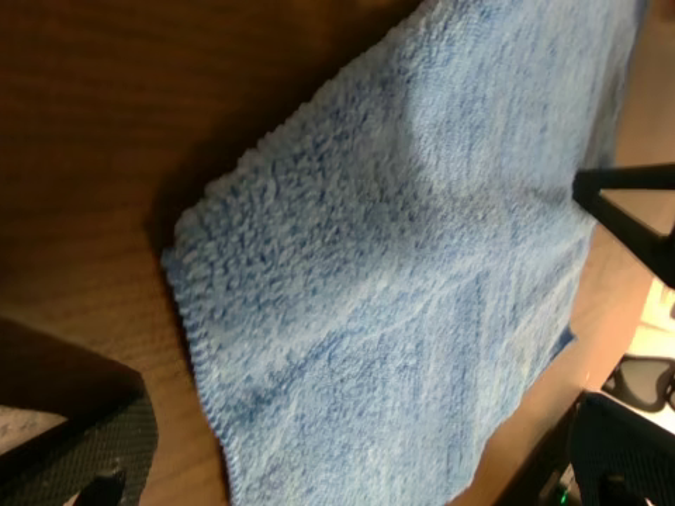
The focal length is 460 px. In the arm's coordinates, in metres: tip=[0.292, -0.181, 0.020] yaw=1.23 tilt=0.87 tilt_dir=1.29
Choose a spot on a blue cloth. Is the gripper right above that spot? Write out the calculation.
Blue cloth: at (374, 259)
Where the gripper would land: (255, 354)
Offset right in the picture ≈ 0.042 m
Offset up in the picture ≈ 0.014 m
Picture right, in the arm's axes = (cos(yaw), sin(yaw)) = (cos(1.23), sin(1.23)) = (0.334, 0.942)
Picture up, in the arm's axes = (-sin(yaw), cos(yaw)) = (-0.942, 0.334)
Move = offset right · picture right + offset up · picture up = 0.042 · (0.334, 0.942) + 0.014 · (-0.942, 0.334) = (0.001, 0.044) m
Goal = tip + move = (0.292, -0.181) + (0.001, 0.044) = (0.293, -0.137) m
Distance to move = √(0.001² + 0.044²) = 0.044 m
Lined up (within 0.02 m)? 0.044 ≥ 0.02, so no
